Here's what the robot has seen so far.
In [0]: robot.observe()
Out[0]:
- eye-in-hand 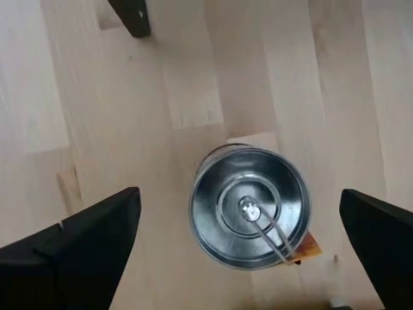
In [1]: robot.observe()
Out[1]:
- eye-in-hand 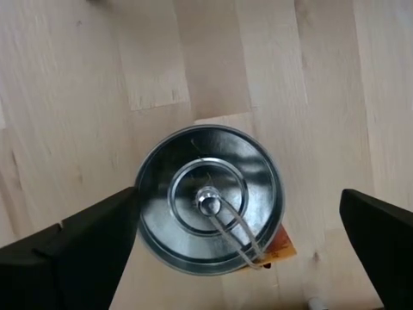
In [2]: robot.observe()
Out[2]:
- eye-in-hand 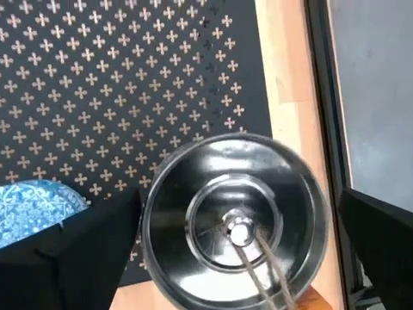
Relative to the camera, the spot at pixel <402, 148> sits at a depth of one hundred thirty-two centimetres.
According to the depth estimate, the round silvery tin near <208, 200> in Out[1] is thirteen centimetres from the camera.
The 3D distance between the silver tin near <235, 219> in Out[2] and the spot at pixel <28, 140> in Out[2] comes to fifteen centimetres.
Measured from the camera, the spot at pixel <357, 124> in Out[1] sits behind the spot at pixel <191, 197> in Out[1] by nine centimetres.
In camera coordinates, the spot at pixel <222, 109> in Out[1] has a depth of twenty-two centimetres.
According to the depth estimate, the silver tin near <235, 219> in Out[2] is eleven centimetres from the camera.
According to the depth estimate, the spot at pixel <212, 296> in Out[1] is twenty-three centimetres from the camera.
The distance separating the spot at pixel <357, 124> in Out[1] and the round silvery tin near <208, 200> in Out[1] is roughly sixteen centimetres.
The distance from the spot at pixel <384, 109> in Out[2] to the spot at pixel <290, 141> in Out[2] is one hundred twenty-two centimetres.
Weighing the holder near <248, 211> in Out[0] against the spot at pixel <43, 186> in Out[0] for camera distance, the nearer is the holder near <248, 211> in Out[0].
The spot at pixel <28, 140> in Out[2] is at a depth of eighteen centimetres.
